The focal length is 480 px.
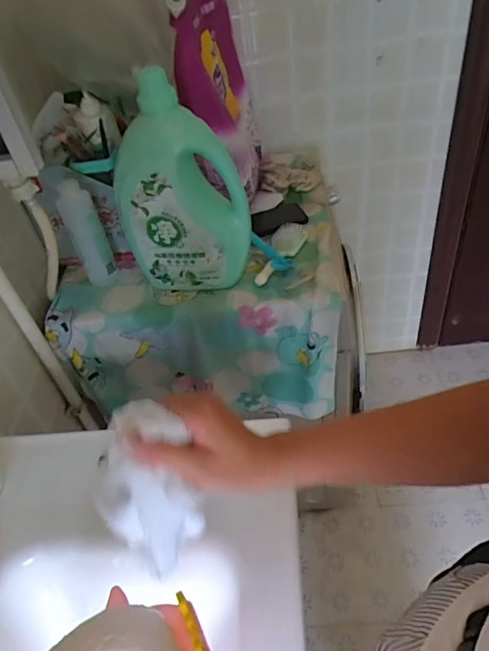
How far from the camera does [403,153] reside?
126.6 centimetres

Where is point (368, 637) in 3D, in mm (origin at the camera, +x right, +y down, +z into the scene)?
(314, 795, 1229)

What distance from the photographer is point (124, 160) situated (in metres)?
0.754

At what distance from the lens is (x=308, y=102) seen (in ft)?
3.924

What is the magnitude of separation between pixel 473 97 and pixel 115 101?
0.878 meters

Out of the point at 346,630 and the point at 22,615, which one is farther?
the point at 346,630

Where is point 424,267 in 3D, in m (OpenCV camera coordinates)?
(0.587, -0.191, 1.577)

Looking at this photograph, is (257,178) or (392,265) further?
(392,265)

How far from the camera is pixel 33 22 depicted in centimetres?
109.8

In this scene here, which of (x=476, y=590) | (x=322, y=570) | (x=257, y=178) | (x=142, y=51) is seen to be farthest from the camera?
(x=322, y=570)

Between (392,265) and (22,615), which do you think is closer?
(22,615)

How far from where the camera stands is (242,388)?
1016 millimetres

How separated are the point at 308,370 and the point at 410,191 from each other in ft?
2.322

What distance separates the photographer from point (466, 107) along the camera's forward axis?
1.207 meters

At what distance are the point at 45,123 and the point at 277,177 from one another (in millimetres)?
508

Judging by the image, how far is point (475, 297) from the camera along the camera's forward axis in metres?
1.655

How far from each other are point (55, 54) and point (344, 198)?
0.816 metres

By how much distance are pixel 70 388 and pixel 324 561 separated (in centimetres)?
86.7

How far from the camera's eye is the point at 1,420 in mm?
801

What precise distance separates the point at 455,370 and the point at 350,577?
88.3 cm

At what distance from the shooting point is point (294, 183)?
3.683 ft

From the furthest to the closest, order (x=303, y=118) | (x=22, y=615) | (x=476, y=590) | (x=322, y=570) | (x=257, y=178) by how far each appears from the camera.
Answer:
1. (x=322, y=570)
2. (x=303, y=118)
3. (x=257, y=178)
4. (x=22, y=615)
5. (x=476, y=590)

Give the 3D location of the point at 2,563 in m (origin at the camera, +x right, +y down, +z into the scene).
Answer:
(-0.274, 0.270, 0.548)
